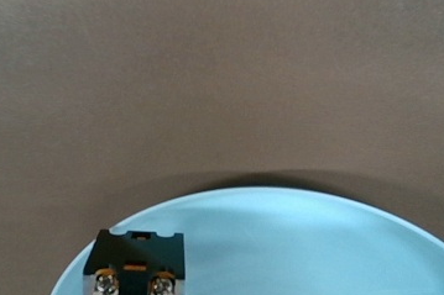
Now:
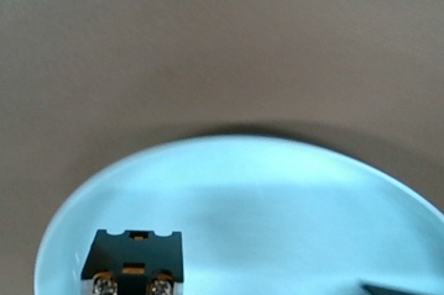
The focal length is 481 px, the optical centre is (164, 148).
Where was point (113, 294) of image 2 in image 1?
moved
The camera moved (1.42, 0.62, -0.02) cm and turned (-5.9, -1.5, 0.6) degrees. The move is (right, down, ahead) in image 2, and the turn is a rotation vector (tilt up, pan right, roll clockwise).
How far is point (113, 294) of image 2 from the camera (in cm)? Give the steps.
Same point in image 1: it moved, so can't triangulate
Depth: about 12.9 cm
